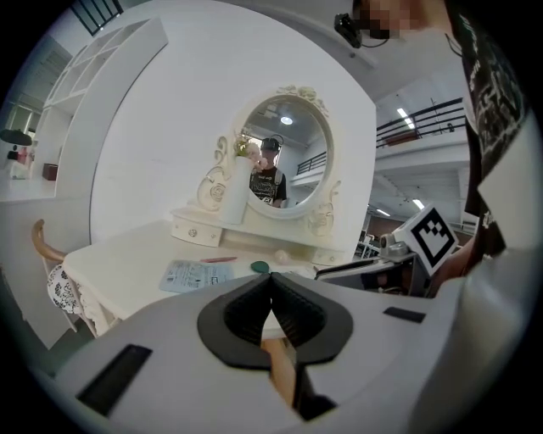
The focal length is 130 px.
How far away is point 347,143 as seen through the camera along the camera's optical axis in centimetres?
61.5

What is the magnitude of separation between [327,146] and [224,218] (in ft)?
2.08

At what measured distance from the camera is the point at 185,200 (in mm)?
470

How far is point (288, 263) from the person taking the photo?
1.447 ft

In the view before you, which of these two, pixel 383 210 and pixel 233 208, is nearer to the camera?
pixel 233 208

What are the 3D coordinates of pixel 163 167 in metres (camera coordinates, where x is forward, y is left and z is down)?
(0.441, 0.460, -0.201)

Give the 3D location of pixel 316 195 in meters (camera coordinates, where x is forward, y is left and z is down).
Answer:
(0.597, -0.228, -0.090)

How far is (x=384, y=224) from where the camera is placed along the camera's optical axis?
4865 millimetres

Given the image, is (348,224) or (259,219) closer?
(259,219)

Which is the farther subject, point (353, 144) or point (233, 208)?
point (353, 144)

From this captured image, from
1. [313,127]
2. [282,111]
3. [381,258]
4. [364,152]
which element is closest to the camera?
[381,258]

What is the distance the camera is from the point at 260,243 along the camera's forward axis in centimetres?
55.4

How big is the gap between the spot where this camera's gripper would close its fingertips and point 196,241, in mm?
369

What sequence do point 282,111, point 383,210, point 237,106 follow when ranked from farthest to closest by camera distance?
point 383,210
point 282,111
point 237,106

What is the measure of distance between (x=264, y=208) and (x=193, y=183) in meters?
0.31

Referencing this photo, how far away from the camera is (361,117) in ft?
2.10

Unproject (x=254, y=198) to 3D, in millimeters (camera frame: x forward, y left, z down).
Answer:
(524, 62, -62)

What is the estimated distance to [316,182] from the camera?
628 millimetres

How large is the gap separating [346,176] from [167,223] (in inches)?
36.02

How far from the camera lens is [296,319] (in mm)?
71

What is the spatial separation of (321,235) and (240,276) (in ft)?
1.59

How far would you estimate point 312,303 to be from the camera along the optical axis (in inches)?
2.41

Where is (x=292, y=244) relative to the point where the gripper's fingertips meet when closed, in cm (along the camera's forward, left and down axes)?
(47.2, -9.7, 9.1)

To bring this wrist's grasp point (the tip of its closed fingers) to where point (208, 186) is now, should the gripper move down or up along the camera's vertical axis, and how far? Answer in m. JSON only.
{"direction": "up", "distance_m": 0.161}

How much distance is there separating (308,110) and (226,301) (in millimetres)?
813

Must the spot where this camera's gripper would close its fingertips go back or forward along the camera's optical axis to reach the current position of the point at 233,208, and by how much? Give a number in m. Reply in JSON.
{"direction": "forward", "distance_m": 0.322}

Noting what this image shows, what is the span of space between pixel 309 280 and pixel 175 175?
60.3 centimetres
